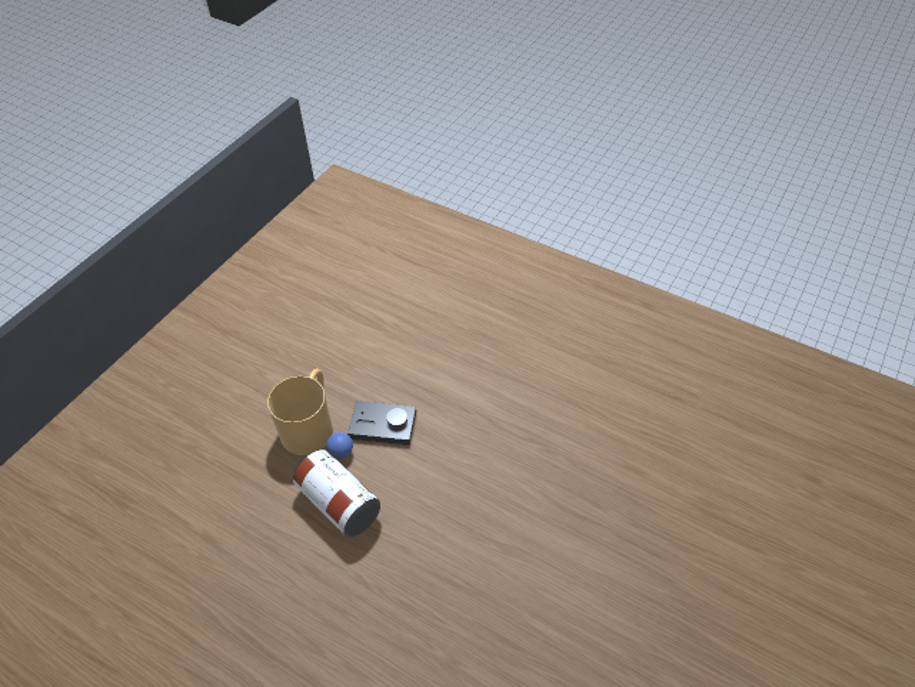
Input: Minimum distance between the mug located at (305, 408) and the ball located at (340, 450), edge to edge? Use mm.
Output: 8
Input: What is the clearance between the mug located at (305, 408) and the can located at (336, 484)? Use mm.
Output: 30
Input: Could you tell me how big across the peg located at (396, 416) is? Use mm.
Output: 31
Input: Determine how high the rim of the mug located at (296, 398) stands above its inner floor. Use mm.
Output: 89
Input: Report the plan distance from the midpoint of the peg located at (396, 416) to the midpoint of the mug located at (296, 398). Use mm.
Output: 142
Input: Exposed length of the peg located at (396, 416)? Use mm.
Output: 12
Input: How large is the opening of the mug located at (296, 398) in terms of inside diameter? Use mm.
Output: 81
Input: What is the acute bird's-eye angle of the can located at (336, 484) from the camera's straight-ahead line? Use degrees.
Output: 44
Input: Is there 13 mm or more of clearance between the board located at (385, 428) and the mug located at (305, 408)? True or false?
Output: true
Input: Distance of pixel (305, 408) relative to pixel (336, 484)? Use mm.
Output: 192
